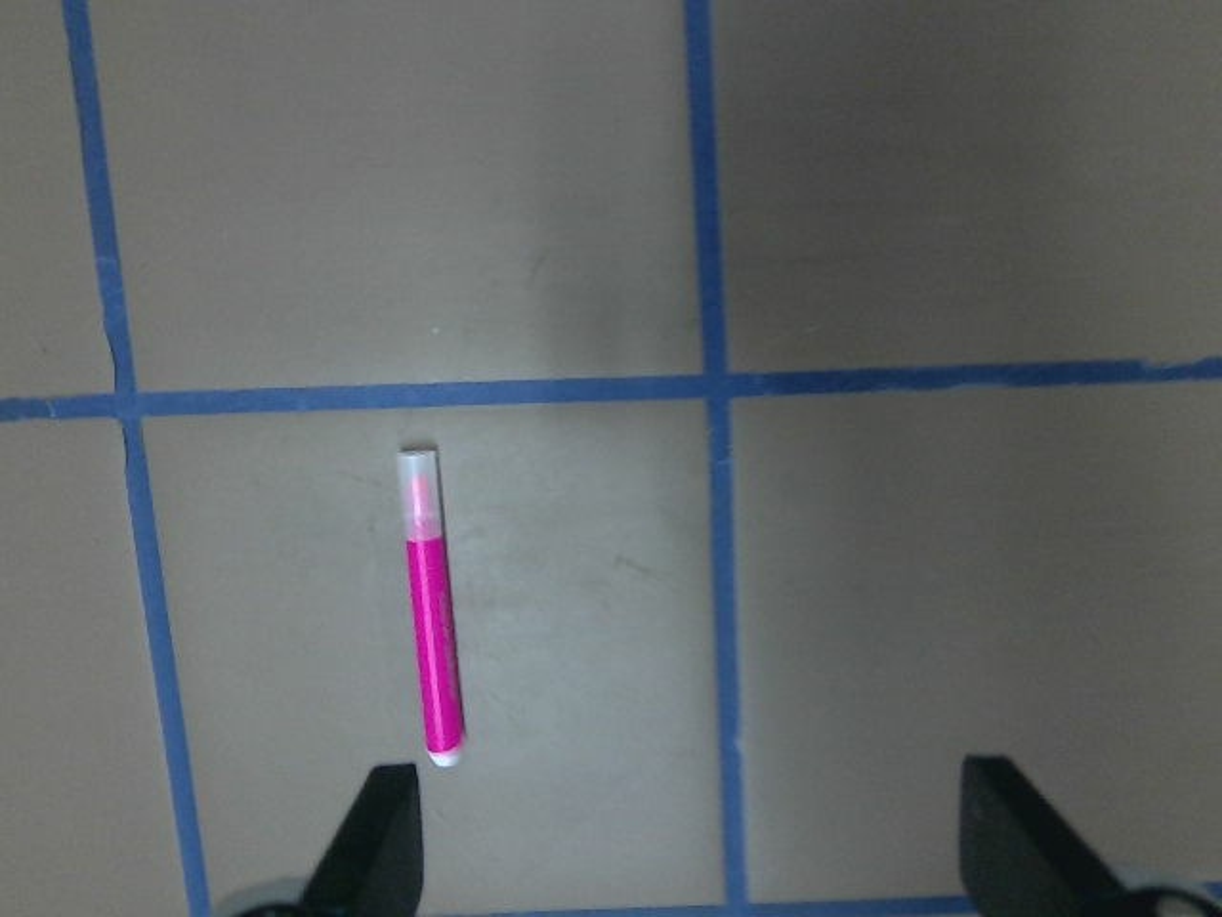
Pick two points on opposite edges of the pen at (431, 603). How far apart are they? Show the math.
True size ≈ 13.5 cm
Edges: (416, 451), (447, 765)
Size in pixels = √((447 − 416)² + (765 − 451)²) = 316 px
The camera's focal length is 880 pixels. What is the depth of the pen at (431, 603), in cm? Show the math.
Depth = focal length × true size ÷ size in pixels = 880 × 13.5 ÷ 316 = 37.6 cm
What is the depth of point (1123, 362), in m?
0.346
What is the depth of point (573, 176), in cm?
33.1
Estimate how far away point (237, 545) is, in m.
0.358
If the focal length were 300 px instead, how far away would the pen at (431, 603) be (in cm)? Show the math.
Depth = focal length × true size ÷ size in pixels = 300 × 13.5 ÷ 316 = 12.8 cm
